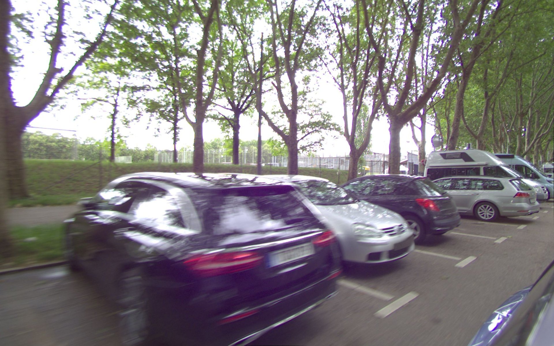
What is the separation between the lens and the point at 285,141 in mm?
18889

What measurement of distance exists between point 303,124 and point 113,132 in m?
21.5

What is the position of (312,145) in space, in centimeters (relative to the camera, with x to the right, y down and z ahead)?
(478, -287, 3487)

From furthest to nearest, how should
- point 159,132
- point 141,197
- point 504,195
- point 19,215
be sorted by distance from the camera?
point 159,132 → point 504,195 → point 19,215 → point 141,197

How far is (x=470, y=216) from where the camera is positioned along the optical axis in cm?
987

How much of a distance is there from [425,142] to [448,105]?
21.2ft

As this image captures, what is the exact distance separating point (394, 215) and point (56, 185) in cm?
1415

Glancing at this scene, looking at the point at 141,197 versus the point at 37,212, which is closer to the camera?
the point at 141,197

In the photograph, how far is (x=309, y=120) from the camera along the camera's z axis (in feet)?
115

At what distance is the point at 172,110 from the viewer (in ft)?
72.9

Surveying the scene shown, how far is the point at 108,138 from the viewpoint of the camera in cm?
2433

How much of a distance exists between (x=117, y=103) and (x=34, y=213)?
718 inches

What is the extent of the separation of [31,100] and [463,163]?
18.8 meters

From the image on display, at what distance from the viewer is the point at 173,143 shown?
23.0 meters

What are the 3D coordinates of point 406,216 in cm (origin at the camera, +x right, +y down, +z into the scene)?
(293, 99, 630)

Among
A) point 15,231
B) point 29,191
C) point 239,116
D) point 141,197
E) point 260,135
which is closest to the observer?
point 141,197

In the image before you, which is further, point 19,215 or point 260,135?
point 260,135

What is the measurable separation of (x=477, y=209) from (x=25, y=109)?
52.7ft

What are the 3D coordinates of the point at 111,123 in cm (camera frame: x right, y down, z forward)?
(-1356, -374, 2401)

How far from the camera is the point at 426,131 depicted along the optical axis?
32.2 meters

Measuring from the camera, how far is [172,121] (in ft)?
75.8

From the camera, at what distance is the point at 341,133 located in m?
34.0

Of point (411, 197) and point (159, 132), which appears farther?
point (159, 132)
